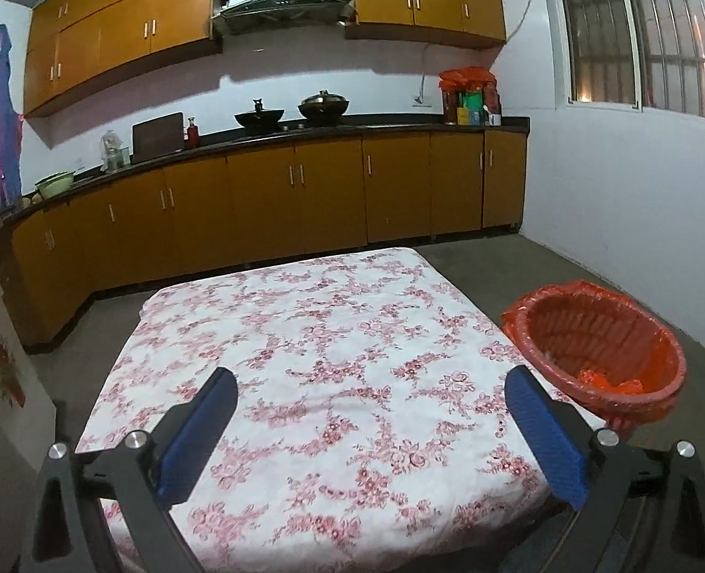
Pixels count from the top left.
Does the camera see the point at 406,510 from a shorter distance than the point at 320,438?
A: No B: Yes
B
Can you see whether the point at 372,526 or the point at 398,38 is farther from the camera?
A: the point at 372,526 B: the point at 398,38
B
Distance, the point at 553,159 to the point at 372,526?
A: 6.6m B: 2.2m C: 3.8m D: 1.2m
B
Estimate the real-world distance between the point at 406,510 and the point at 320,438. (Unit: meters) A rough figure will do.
0.1m
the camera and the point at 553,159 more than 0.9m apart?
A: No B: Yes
B
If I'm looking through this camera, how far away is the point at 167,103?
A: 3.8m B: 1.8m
B
